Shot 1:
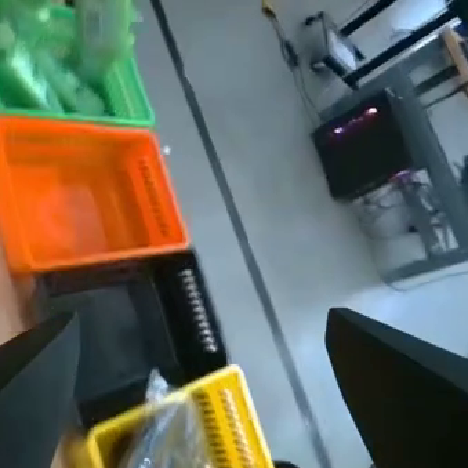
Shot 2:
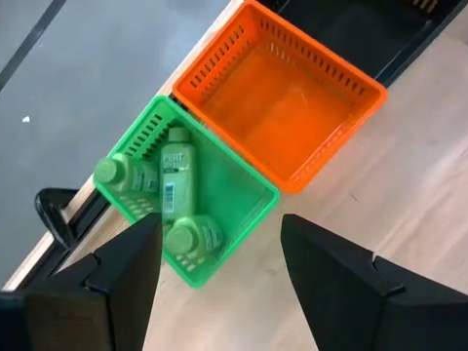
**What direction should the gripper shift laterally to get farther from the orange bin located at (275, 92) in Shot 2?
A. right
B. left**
B

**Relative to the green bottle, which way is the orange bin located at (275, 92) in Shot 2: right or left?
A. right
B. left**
A

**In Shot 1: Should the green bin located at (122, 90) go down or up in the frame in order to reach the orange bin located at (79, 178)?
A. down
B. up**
A

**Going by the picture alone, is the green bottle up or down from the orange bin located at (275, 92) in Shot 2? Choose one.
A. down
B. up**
A

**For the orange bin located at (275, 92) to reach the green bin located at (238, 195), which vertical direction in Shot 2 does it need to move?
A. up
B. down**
B

